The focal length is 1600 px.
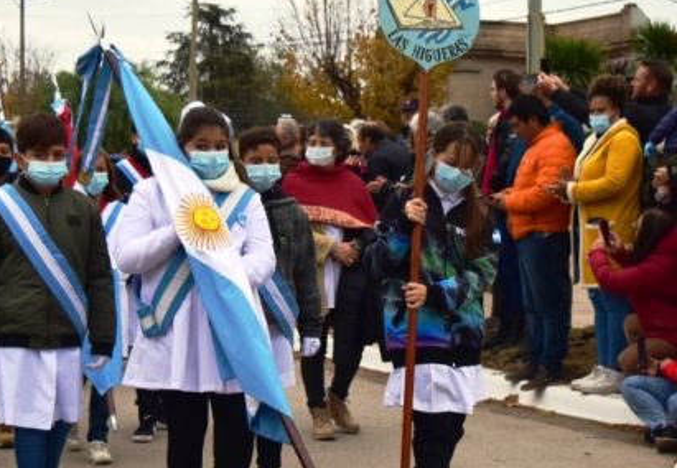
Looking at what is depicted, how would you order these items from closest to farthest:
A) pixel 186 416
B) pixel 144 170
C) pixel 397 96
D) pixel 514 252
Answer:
1. pixel 186 416
2. pixel 144 170
3. pixel 514 252
4. pixel 397 96

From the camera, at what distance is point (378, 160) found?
12631 millimetres

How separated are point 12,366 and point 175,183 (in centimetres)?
111

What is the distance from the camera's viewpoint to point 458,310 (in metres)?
7.25

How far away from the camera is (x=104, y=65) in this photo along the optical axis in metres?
8.35

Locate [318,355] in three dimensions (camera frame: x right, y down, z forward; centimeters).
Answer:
(-13, 78, 1037)

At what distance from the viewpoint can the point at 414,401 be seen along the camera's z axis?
7222mm

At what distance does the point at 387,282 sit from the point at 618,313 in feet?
12.8

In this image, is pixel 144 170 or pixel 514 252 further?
pixel 514 252

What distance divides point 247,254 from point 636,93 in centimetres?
532

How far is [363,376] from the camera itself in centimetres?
1361

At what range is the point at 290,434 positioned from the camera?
7.24m

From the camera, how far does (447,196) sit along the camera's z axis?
7385 millimetres

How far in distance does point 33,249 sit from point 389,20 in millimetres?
1998

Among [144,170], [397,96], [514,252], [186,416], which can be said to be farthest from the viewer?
[397,96]

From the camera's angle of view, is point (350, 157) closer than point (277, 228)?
No

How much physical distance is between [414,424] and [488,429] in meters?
3.17

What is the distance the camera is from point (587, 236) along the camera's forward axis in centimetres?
1139

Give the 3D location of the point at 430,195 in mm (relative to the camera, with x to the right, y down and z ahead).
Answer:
(425, -178, 7386)

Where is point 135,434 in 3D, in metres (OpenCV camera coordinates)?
(-1.32, 1.30, 10.40)

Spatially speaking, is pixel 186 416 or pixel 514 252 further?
pixel 514 252

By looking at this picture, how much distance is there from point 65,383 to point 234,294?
36.8 inches

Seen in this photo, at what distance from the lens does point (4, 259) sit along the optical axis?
7.30m
